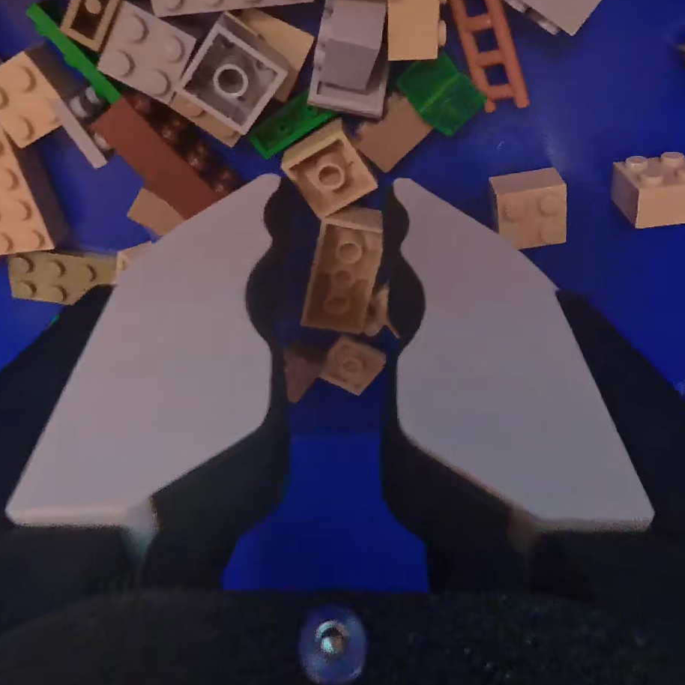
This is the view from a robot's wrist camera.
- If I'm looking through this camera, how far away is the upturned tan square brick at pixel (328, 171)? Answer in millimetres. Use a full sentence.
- The upturned tan square brick at pixel (328, 171) is at a depth of 133 mm.
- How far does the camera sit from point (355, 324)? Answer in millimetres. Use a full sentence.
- From where the picture was taken, point (355, 324) is about 158 mm away.
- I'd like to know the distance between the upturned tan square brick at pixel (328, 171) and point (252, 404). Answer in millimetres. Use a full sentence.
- The Euclidean distance from the upturned tan square brick at pixel (328, 171) to point (252, 404) measures 73 mm.
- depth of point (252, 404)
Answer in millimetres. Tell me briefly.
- The distance between the lens and point (252, 404) is 77 mm.
